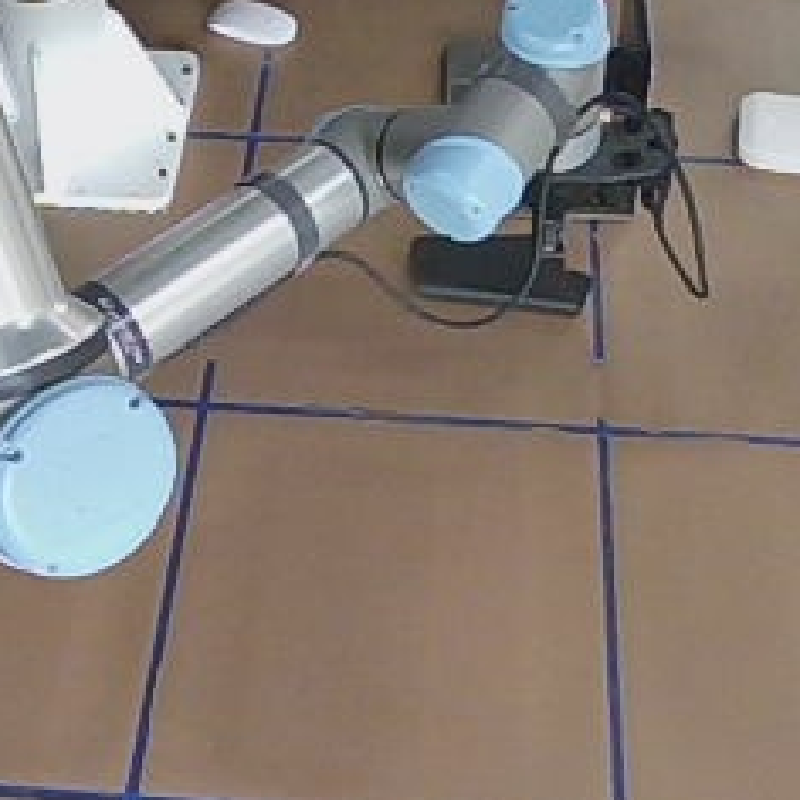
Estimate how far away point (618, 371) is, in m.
1.284
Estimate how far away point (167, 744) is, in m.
1.056
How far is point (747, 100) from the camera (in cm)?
151.5
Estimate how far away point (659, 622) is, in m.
1.117
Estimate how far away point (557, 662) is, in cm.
109.6
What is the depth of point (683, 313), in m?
1.330
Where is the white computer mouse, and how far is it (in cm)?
(245, 18), 157.8 cm
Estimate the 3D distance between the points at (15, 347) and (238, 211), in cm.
29.0
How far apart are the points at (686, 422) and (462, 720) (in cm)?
39.6
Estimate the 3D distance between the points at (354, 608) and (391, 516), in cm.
10.4
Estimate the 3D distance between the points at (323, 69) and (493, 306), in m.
0.443
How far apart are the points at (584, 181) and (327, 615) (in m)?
0.436
